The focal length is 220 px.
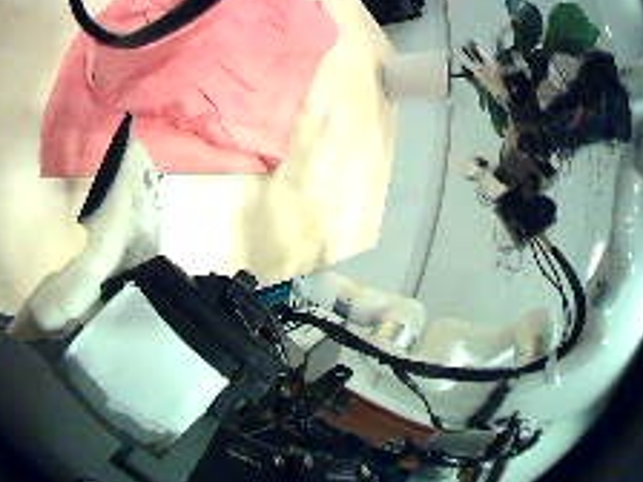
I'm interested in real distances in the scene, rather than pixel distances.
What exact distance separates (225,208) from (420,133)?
3.900ft

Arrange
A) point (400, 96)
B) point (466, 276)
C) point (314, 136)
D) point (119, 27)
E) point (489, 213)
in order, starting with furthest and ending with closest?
point (466, 276)
point (489, 213)
point (400, 96)
point (314, 136)
point (119, 27)

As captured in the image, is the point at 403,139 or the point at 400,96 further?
the point at 403,139

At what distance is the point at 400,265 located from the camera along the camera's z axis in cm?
132.7

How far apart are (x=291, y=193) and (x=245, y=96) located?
0.723 ft

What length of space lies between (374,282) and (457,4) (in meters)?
1.90

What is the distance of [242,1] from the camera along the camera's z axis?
5.85 inches

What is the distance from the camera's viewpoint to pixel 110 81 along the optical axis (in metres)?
0.10

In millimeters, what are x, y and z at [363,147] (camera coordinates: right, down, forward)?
(124, -255, 574)

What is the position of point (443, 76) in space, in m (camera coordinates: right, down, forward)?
(0.377, -0.432, 0.459)

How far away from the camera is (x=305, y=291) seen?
594 mm

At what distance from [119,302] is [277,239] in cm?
28.6

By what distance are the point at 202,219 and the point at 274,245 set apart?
16.2cm

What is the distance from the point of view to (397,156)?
1.19 metres

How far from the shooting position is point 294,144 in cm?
36.8

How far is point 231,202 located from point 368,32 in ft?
2.03

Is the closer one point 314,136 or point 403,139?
point 314,136

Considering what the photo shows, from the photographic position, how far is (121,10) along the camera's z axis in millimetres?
71

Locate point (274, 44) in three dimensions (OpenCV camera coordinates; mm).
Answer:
(-59, -259, 205)

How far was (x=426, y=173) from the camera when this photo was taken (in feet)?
3.70

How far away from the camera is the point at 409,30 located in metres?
0.94

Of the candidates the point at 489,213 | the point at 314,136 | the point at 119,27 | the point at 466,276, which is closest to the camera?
the point at 119,27

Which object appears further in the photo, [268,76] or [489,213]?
[489,213]
